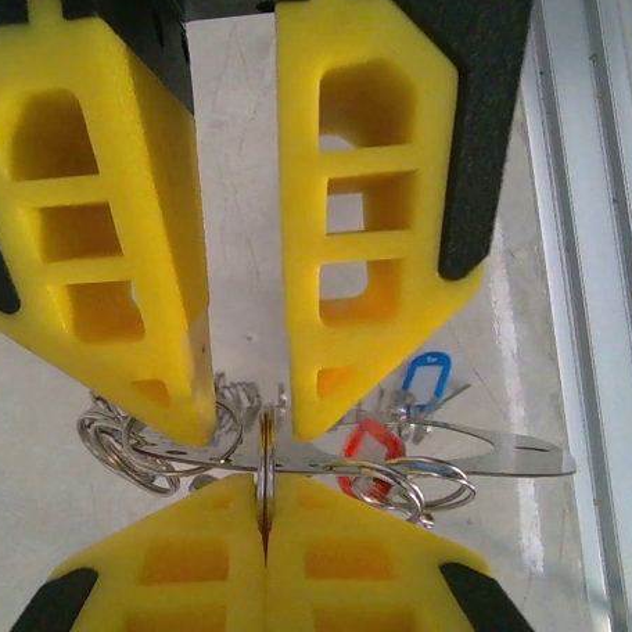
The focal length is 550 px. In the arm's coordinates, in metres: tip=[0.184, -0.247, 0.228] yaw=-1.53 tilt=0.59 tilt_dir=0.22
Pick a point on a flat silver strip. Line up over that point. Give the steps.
Flat silver strip: at (491, 455)
Going straight down, the gripper lands at: (309, 412)
Error right in the image ≈ 0.096 m
Error up in the image ≈ -0.023 m
Image right, in the arm's axes = (cos(yaw), sin(yaw)) = (cos(-1.53), sin(-1.53)) = (0.041, -0.999)
Image up, in the arm's axes = (-sin(yaw), cos(yaw)) = (0.999, 0.041)
Move = error right × image right + error up × image up = 0.096 × (0.041, -0.999) + (-0.023) × (0.999, 0.041) = (-0.019, -0.097) m
New position = tip + move = (0.184, -0.247) + (-0.019, -0.097) = (0.165, -0.344) m
Distance to move = √((-0.019)² + (-0.097)²) = 0.099 m
Lined up before the move (within 0.02 m)? 0.099 ≥ 0.02, so no
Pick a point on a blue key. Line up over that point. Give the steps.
Blue key: at (424, 379)
Going straight down, the gripper lands at: (309, 412)
Error right in the image ≈ 0.063 m
Error up in the image ≈ 0.017 m
Image right, in the arm's axes = (cos(yaw), sin(yaw)) = (cos(-1.53), sin(-1.53)) = (0.041, -0.999)
Image up, in the arm's axes = (-sin(yaw), cos(yaw)) = (0.999, 0.041)
Move = error right × image right + error up × image up = 0.063 × (0.041, -0.999) + 0.017 × (0.999, 0.041) = (0.020, -0.062) m
New position = tip + move = (0.184, -0.247) + (0.020, -0.062) = (0.204, -0.309) m
Distance to move = √(0.020² + (-0.062)²) = 0.065 m
Lined up before the move (within 0.02 m)? 0.065 ≥ 0.02, so no
